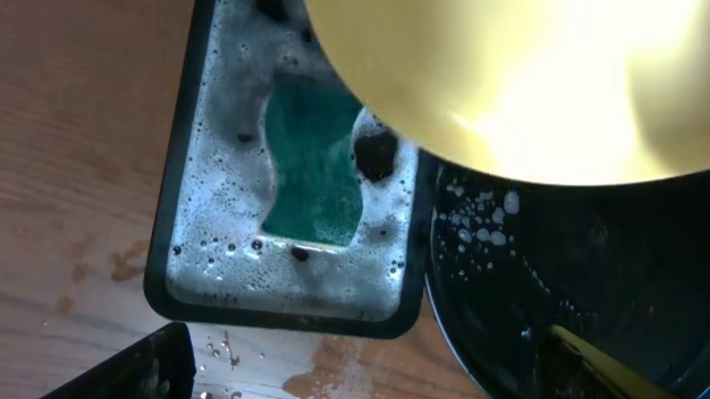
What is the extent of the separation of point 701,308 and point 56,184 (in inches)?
22.17

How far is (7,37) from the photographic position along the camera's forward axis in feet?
0.99

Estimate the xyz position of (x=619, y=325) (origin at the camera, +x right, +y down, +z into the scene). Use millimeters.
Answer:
(242, 115, 384)

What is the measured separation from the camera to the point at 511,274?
363 millimetres

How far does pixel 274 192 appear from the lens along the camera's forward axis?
31.5 centimetres

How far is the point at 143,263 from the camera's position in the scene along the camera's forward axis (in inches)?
12.27

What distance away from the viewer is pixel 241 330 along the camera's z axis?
1.058ft

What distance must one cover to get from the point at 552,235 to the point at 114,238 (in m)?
0.35

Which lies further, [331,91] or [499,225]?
[499,225]

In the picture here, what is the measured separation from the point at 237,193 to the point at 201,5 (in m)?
0.14

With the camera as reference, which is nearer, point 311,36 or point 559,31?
point 559,31

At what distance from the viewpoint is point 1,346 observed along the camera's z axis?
292 mm

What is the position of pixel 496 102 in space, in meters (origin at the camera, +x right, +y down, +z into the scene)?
(0.059, -0.041, 0.178)

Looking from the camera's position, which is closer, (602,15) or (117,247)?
(602,15)

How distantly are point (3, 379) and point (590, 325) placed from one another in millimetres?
455

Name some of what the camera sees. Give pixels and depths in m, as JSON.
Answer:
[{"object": "sudsy rectangular black sponge tray", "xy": [180, 196], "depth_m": 0.308}]

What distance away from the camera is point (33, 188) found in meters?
0.30

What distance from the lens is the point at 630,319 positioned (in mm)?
387
